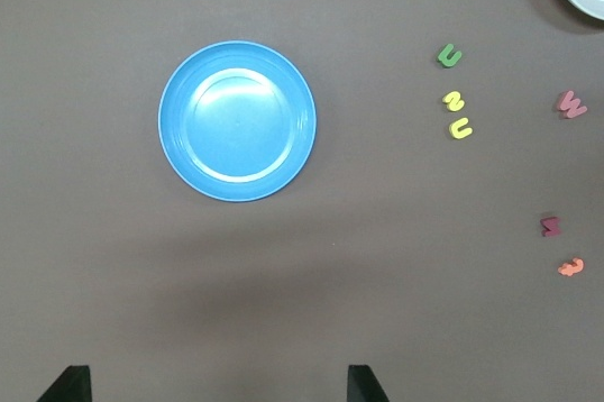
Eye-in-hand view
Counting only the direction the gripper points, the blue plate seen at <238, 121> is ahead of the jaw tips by 41.1 cm.
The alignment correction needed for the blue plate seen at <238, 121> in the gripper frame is 0.3 cm to the left and 14.1 cm up.
